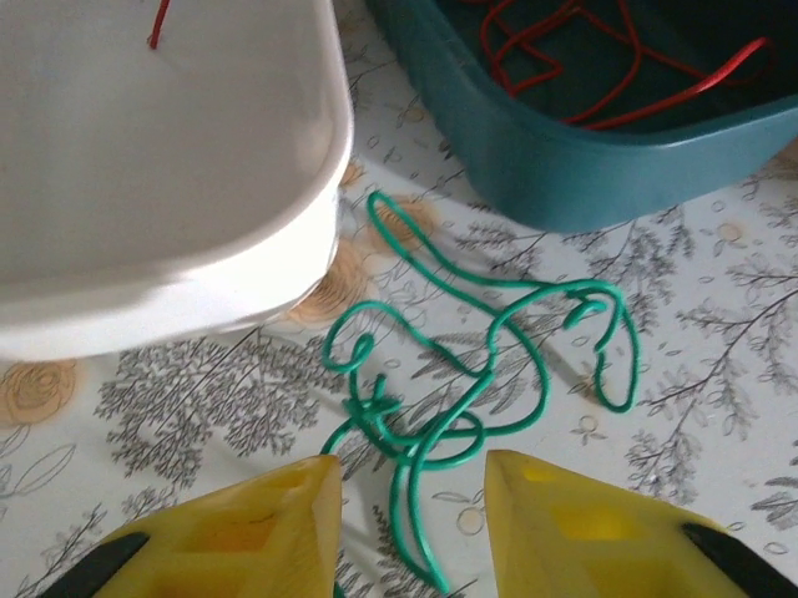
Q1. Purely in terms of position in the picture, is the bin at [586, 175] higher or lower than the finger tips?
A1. higher

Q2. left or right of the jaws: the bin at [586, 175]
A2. right

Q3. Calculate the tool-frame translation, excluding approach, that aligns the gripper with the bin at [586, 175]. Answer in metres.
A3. right 0.055, up 0.041

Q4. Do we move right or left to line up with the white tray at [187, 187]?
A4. left

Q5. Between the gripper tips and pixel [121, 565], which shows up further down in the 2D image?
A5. pixel [121, 565]

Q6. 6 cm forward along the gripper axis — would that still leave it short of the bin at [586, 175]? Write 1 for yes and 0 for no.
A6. 1

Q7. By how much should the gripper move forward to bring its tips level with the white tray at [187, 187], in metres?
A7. 0.139

